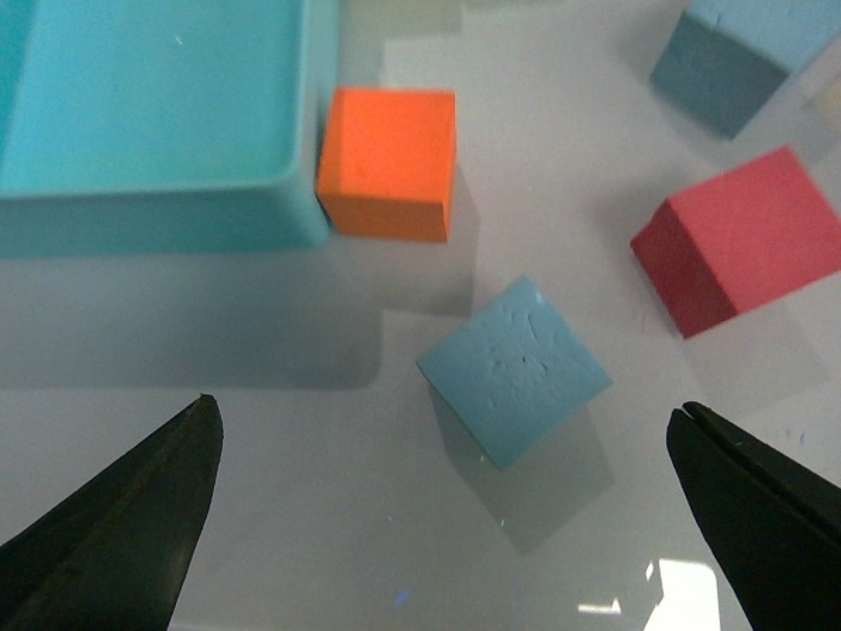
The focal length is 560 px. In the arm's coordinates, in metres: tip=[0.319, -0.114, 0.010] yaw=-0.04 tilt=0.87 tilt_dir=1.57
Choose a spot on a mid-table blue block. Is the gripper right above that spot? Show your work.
Mid-table blue block: pixel (750, 33)
Where the gripper would land: (417, 471)
Offset right in the picture ≈ 0.154 m
Offset up in the picture ≈ 0.194 m
Picture right, in the arm's axes = (cos(yaw), sin(yaw)) = (cos(-0.04), sin(-0.04)) = (0.999, -0.040)
Picture up, in the arm's axes = (-sin(yaw), cos(yaw)) = (0.040, 0.999)
Move = offset right · picture right + offset up · picture up = 0.154 · (0.999, -0.040) + 0.194 · (0.040, 0.999) = (0.162, 0.188) m
New position = tip + move = (0.319, -0.114) + (0.162, 0.188) = (0.481, 0.074) m
Length of the move = √(0.162² + 0.188²) = 0.248 m
Lined up (within 0.02 m)? 0.248 ≥ 0.02, so no
